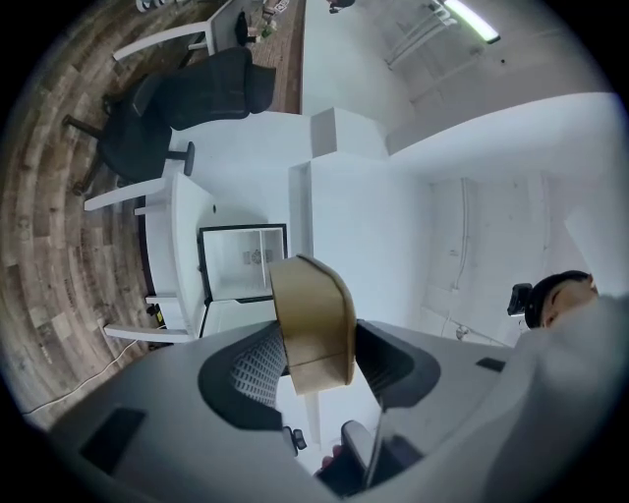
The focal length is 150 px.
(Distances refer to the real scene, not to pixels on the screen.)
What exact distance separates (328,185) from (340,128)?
0.453 m

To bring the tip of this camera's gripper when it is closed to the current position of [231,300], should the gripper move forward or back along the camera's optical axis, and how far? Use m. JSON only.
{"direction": "forward", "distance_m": 0.580}

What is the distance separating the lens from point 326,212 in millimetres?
1161

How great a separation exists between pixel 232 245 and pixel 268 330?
0.974 metres

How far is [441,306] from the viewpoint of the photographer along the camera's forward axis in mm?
1511

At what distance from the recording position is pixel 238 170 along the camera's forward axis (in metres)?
1.019

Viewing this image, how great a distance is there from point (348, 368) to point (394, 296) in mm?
1760

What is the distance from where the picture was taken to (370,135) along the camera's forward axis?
1006mm

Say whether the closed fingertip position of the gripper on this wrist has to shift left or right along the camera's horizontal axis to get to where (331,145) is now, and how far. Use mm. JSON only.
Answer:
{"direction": "right", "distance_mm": 103}

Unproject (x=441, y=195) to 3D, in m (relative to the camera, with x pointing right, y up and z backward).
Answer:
(1.577, 0.692, -1.474)

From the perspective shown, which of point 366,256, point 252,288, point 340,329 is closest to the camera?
point 340,329

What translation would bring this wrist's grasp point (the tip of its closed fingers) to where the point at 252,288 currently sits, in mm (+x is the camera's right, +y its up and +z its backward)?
(-404, -185, -747)

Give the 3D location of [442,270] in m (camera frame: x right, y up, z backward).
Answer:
(1.599, -0.264, -1.534)

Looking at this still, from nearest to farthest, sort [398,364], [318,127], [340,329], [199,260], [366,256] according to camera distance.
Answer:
[398,364]
[340,329]
[199,260]
[318,127]
[366,256]

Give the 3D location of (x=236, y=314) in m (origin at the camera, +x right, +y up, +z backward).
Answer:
(-0.389, -0.318, -0.637)

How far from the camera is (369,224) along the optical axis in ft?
4.283

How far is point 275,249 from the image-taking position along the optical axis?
101.0 centimetres

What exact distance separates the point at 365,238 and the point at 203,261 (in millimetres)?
1235

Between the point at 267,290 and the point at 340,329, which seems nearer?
the point at 340,329

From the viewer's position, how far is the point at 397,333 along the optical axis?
0.252 ft

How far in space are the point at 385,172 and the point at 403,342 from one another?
5.328 ft

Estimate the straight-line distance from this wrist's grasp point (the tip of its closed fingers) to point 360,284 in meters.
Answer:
1.348

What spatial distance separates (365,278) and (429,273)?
1121 mm

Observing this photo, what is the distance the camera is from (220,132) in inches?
30.81

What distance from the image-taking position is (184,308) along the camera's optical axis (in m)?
0.517

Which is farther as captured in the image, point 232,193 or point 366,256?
point 366,256
